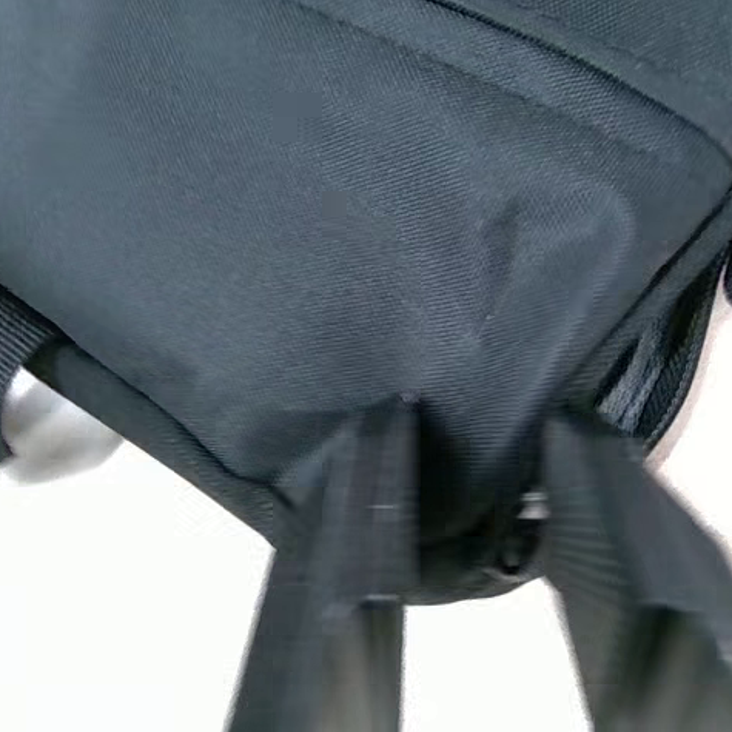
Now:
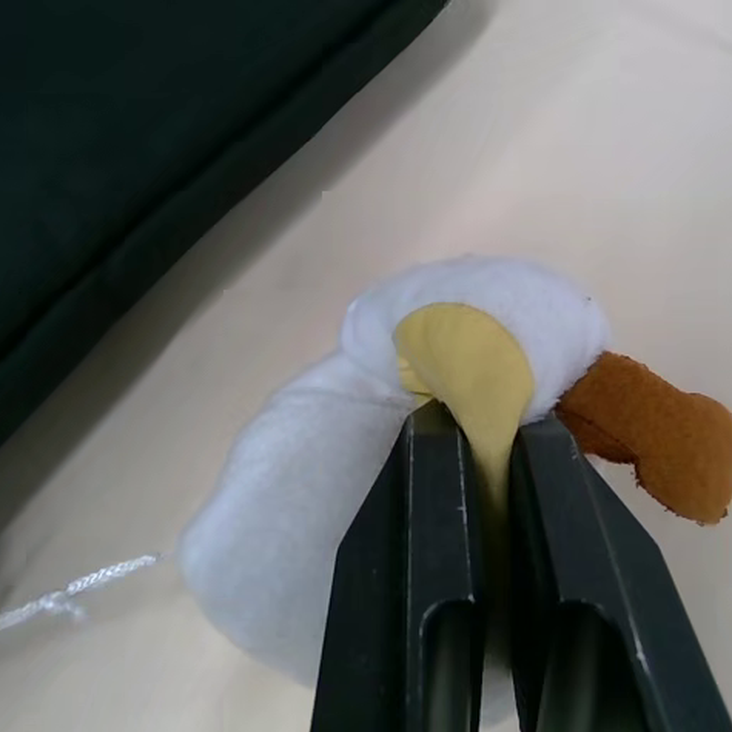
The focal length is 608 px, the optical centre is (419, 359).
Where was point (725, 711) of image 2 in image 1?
on the gripper
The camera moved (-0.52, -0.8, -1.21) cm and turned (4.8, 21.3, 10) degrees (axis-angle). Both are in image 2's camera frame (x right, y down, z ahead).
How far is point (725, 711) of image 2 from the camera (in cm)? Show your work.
In image 1: it moves with the camera, so can't triangulate
Depth by eye ≈ 5.3 cm
